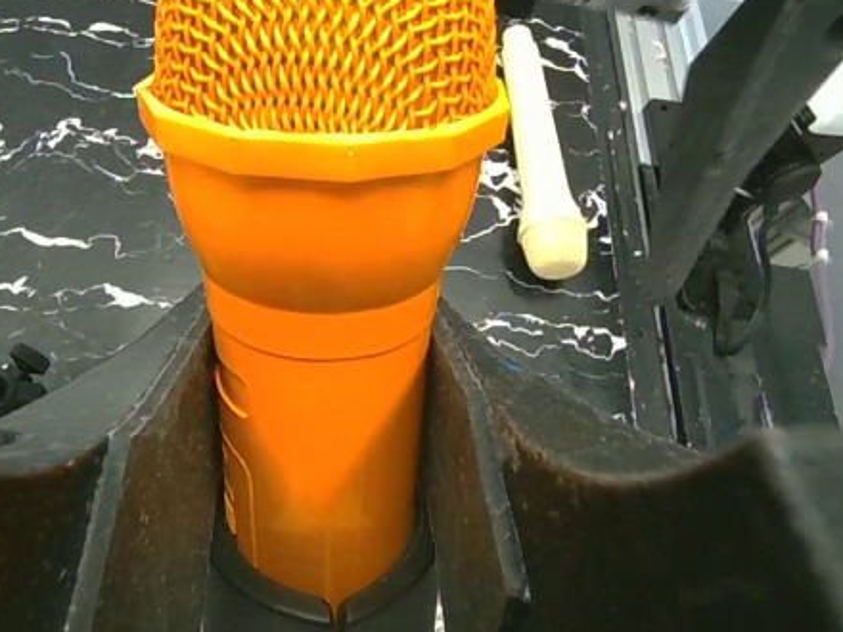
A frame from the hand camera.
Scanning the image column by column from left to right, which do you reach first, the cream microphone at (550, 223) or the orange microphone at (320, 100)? the orange microphone
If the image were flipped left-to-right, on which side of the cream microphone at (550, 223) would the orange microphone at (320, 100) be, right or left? right
